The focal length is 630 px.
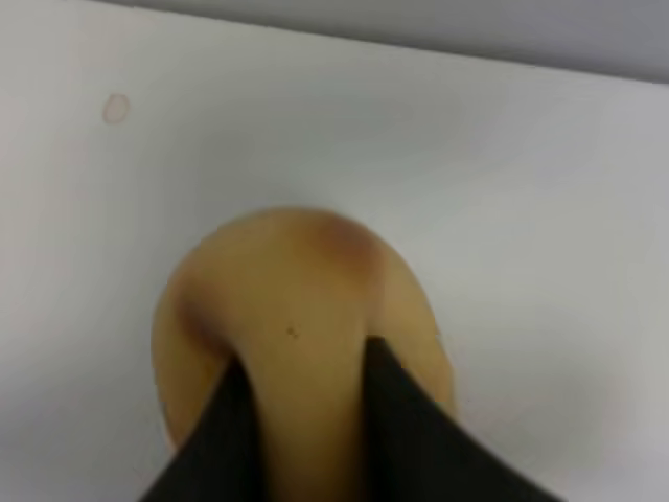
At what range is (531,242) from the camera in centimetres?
16.3

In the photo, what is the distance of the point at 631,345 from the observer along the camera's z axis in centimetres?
15.2

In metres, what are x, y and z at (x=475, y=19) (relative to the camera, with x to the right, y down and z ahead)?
(0.040, -0.068, 0.188)

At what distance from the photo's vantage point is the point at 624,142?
0.567 feet

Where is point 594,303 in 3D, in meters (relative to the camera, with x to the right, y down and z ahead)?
(0.063, 0.013, 0.156)

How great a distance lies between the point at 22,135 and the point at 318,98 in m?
0.085

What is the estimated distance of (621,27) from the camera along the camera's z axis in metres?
0.182

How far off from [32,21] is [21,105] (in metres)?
0.032

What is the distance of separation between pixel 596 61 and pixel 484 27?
0.035 m

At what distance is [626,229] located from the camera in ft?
0.531

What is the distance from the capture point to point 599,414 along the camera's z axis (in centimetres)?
14.7

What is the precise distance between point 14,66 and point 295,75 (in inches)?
3.32

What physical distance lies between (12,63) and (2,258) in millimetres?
63

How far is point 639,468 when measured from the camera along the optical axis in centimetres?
14.2

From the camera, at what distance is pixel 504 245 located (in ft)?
0.536

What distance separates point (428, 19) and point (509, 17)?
2.3 centimetres

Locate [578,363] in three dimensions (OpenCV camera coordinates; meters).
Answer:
(0.057, 0.026, 0.151)

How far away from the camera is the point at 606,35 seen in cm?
18.5
